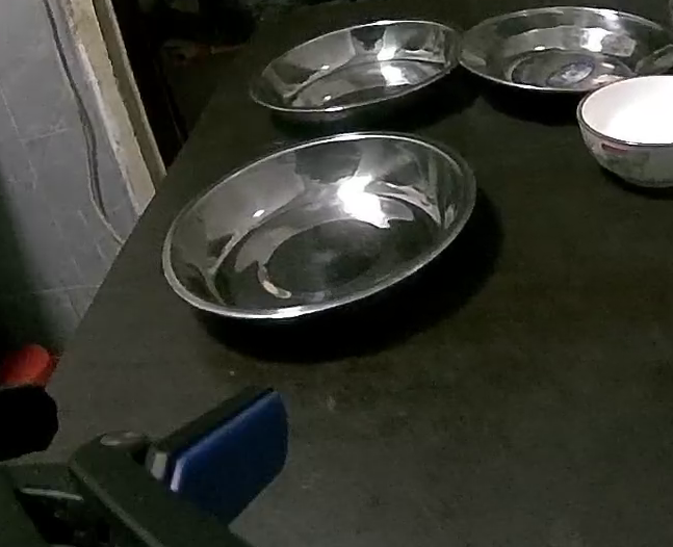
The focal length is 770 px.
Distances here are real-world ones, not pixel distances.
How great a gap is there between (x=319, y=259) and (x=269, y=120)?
20.9cm

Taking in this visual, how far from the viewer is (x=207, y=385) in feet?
1.168

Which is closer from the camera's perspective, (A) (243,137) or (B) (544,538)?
(B) (544,538)

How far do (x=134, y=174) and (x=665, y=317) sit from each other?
1073 millimetres

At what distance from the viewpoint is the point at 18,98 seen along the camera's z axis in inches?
46.47

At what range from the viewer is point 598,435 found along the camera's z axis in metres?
0.275

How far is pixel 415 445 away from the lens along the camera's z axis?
29.7 centimetres

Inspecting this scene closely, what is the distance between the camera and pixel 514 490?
268mm

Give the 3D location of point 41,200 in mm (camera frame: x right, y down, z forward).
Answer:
(-529, -116, 1292)

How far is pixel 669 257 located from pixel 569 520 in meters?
0.157

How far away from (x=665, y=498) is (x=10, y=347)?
4.892 ft

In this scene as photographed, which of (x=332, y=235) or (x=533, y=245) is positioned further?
(x=332, y=235)

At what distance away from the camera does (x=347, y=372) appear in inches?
13.40

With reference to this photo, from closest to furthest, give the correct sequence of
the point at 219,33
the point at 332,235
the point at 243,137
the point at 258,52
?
the point at 332,235, the point at 243,137, the point at 258,52, the point at 219,33

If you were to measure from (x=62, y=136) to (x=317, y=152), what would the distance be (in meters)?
0.889

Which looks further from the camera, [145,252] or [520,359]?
[145,252]

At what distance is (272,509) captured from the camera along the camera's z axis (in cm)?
28.9

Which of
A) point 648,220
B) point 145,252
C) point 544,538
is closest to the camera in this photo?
point 544,538

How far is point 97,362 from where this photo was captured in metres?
0.390

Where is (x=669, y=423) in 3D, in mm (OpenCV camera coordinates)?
(124, 59, 270)

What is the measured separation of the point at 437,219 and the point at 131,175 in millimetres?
956

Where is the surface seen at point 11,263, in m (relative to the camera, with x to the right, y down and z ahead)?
(-0.626, -0.007, 1.382)

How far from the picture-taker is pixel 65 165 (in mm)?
1247
